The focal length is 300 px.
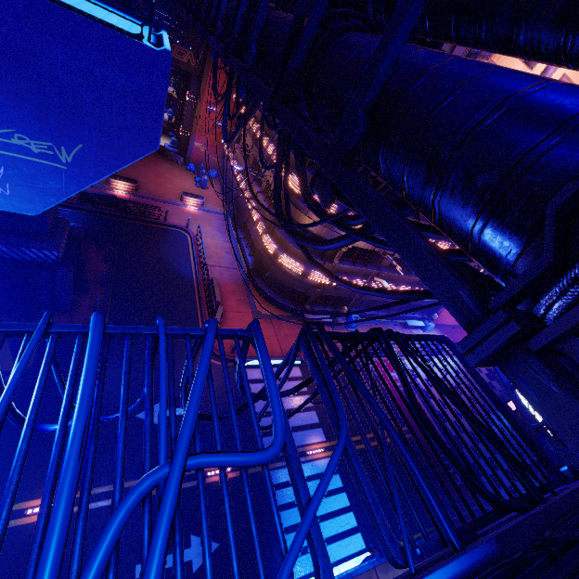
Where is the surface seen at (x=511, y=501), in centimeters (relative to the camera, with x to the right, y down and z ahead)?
(214, 204, 286)

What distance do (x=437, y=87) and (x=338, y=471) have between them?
57.8ft

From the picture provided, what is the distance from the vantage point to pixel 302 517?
2.09m

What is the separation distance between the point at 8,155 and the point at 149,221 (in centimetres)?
1674

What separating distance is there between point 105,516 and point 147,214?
21.3 metres

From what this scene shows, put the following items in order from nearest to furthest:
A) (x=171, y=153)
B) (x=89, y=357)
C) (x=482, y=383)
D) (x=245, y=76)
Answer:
(x=89, y=357) < (x=482, y=383) < (x=245, y=76) < (x=171, y=153)

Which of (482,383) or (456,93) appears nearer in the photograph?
(456,93)

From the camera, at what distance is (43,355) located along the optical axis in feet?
46.5

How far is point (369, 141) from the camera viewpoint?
3.34 meters

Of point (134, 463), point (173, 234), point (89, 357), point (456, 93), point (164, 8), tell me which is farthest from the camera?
point (164, 8)

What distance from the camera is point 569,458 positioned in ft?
32.2

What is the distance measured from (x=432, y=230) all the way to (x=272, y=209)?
21.0 metres

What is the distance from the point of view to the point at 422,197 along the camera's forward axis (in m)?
2.77

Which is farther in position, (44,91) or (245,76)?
(44,91)

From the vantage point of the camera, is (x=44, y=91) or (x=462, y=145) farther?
(x=44, y=91)

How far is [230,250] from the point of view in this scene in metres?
26.7

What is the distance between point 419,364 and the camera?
153 inches

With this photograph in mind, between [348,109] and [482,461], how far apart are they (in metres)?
25.6

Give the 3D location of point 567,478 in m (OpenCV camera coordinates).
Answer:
(3.63, 2.47, 3.89)

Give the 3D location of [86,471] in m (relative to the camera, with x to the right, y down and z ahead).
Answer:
(-1.26, 1.13, 1.85)

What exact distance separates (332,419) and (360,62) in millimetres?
4074

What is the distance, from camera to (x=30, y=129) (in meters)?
8.59

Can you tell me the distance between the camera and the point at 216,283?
2136 centimetres
